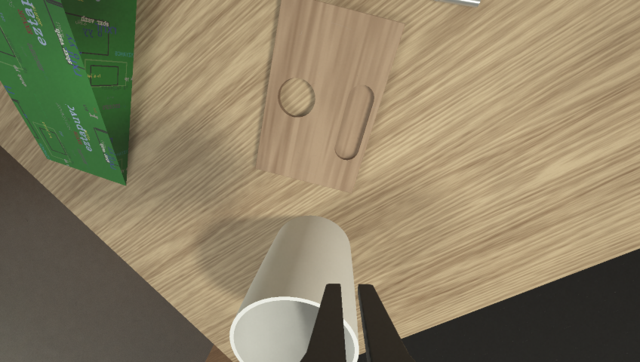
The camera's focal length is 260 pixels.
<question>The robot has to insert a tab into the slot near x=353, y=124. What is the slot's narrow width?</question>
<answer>0.021 m</answer>
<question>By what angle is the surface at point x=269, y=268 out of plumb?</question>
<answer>2°</answer>
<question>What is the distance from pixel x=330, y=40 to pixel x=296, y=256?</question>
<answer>0.165 m</answer>
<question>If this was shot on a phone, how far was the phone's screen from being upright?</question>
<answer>68°</answer>
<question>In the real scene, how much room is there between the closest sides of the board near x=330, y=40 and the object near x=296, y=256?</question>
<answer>0.036 m</answer>
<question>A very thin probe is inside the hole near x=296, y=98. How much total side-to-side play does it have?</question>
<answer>0.031 m</answer>
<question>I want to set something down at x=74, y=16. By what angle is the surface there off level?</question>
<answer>90°</answer>
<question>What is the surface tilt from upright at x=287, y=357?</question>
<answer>1°</answer>
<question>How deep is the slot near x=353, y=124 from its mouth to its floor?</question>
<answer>0.006 m</answer>
